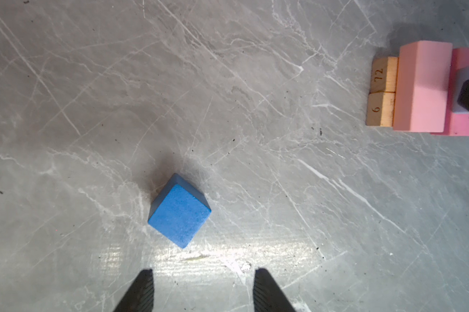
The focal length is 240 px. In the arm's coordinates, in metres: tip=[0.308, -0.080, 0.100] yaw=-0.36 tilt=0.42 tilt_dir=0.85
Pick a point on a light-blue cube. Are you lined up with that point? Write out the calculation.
Light-blue cube: at (461, 83)
Spot straight below the gripper: (186, 224)
Offset right in the picture ≈ 0.197 m
Offset up in the picture ≈ 0.087 m
Picture right, in the arm's axes = (cos(yaw), sin(yaw)) = (cos(-0.36), sin(-0.36)) = (0.936, -0.352)
Picture up, in the arm's axes = (-sin(yaw), cos(yaw)) = (0.352, 0.936)
Move = offset right · picture right + offset up · picture up = 0.197 · (0.936, -0.352) + 0.087 · (0.352, 0.936) = (0.215, 0.012) m
Goal = tip + move = (0.308, -0.080) + (0.215, 0.012) = (0.523, -0.068) m
Length of the move = √(0.215² + 0.012²) = 0.215 m
Lined up (within 0.02 m)? 0.215 ≥ 0.02, so no
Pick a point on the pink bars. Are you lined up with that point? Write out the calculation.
Pink bars: at (422, 83)
Spot straight below the gripper: (186, 224)
Offset right in the picture ≈ 0.169 m
Offset up in the picture ≈ 0.087 m
Picture right, in the arm's axes = (cos(yaw), sin(yaw)) = (cos(-0.36), sin(-0.36)) = (0.936, -0.352)
Picture up, in the arm's axes = (-sin(yaw), cos(yaw)) = (0.352, 0.936)
Move = offset right · picture right + offset up · picture up = 0.169 · (0.936, -0.352) + 0.087 · (0.352, 0.936) = (0.189, 0.022) m
Goal = tip + move = (0.308, -0.080) + (0.189, 0.022) = (0.497, -0.058) m
Length of the move = √(0.189² + 0.022²) = 0.190 m
Lined up (within 0.02 m)? 0.190 ≥ 0.02, so no
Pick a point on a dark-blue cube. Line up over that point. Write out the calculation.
Dark-blue cube: at (180, 214)
Spot straight below the gripper: (186, 224)
Offset right in the picture ≈ -0.004 m
Offset up in the picture ≈ 0.007 m
Picture right, in the arm's axes = (cos(yaw), sin(yaw)) = (cos(-0.36), sin(-0.36)) = (0.936, -0.352)
Picture up, in the arm's axes = (-sin(yaw), cos(yaw)) = (0.352, 0.936)
Move = offset right · picture right + offset up · picture up = -0.004 · (0.936, -0.352) + 0.007 · (0.352, 0.936) = (-0.001, 0.008) m
Goal = tip + move = (0.308, -0.080) + (-0.001, 0.008) = (0.307, -0.072) m
Length of the move = √((-0.001)² + 0.008²) = 0.008 m
Already lined up (within 0.02 m)? 0.008 < 0.02, so yes
